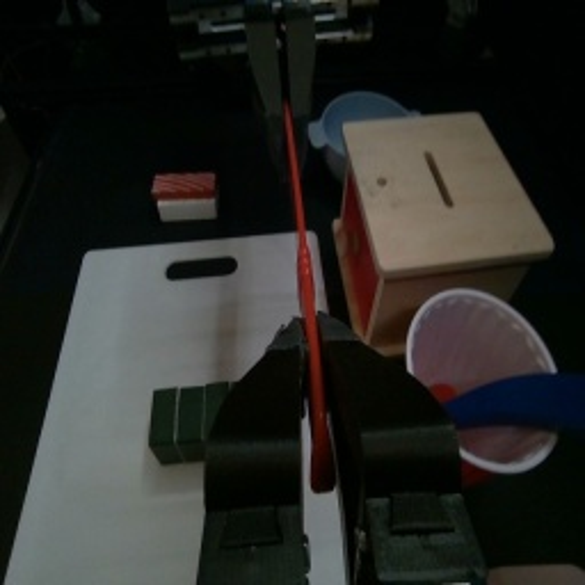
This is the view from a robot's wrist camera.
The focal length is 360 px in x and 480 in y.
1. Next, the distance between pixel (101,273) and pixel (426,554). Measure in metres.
That's roughly 0.406 metres.
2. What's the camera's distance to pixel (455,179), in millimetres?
Maybe 293 millimetres.
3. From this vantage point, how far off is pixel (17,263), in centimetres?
Estimated at 39.3 centimetres.
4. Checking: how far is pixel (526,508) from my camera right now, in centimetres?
Somewhere near 29.4 centimetres.
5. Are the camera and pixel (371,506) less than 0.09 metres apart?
Yes.
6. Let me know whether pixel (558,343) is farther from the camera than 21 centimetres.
Yes.
